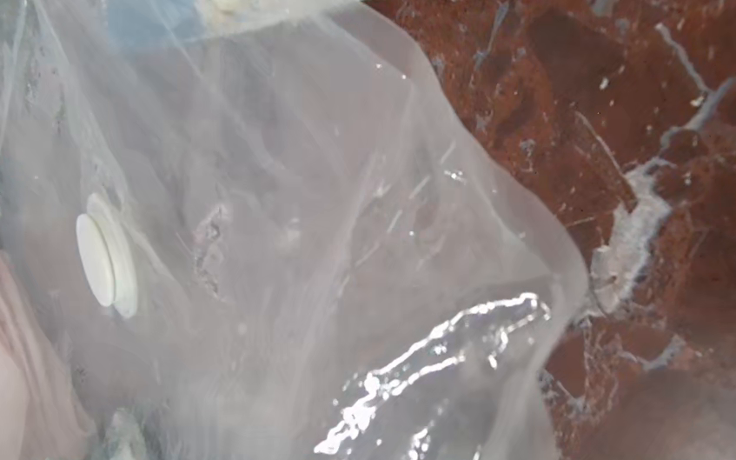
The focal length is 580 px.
### Distance of the spot at (531, 377) from the lens?
17.4 cm.

### Guess how far the spot at (4, 117) is from the lens.
41.0 cm.

### Where along the depth axis is the spot at (545, 177), counting from the camera?
16.2 cm.

### Estimate the camera's range to the spot at (574, 410).
16.7 cm.

### camera to the spot at (111, 248) distance pls
32.7 cm.

